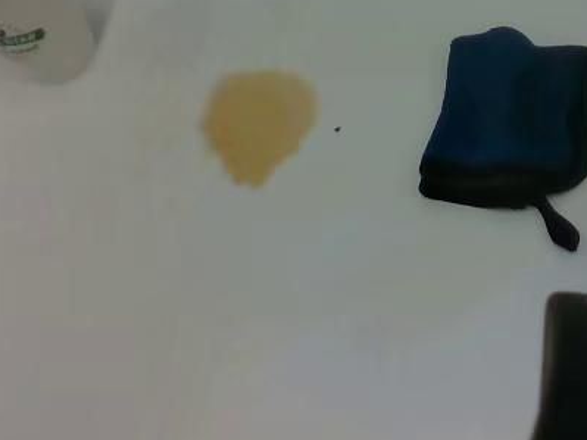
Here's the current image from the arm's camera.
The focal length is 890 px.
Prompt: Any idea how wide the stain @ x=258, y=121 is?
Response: Close to 7.6 cm.

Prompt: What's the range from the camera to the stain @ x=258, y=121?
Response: That's 61.9 cm.

